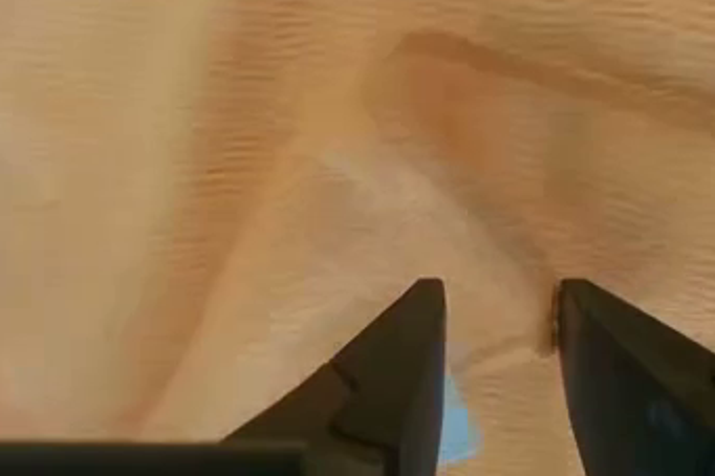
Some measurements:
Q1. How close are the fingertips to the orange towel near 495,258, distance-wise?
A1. approx. 1.7 cm

